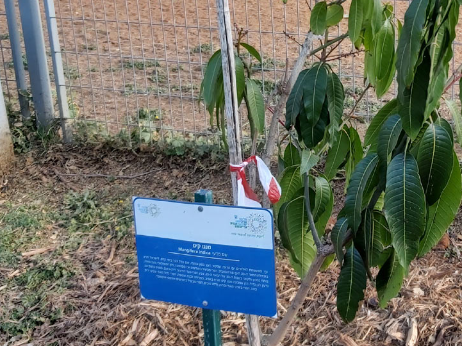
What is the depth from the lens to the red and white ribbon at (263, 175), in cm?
191.7
